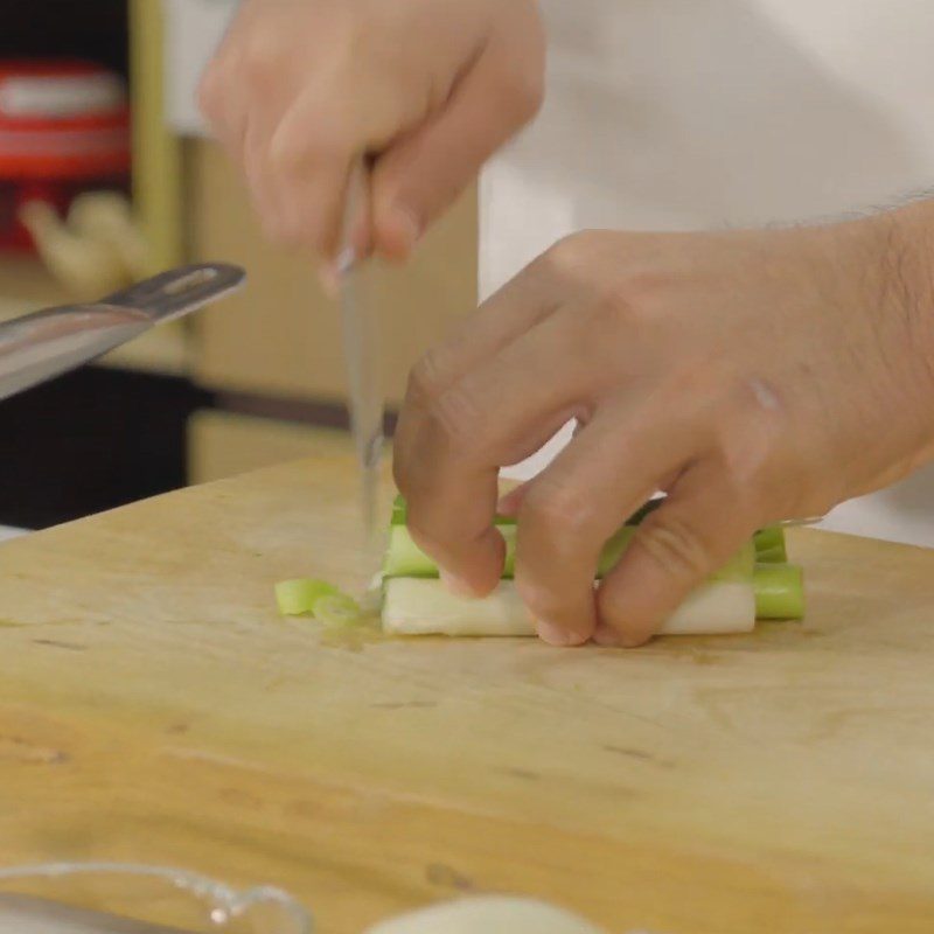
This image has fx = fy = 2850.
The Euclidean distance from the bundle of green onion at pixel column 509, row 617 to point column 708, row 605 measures 0.06 m.
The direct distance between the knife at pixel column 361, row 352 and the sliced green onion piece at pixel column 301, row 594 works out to 0.08 m.
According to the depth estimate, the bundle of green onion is 0.86 m from the camera.
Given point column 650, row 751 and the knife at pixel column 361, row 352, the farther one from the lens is the knife at pixel column 361, row 352.
